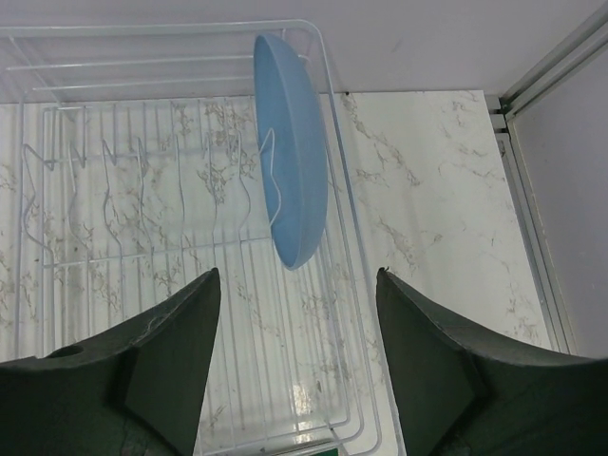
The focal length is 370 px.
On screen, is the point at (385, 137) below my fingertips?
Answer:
No.
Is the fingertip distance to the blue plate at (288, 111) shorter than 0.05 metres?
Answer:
No.
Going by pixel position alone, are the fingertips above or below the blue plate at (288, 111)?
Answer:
Below.
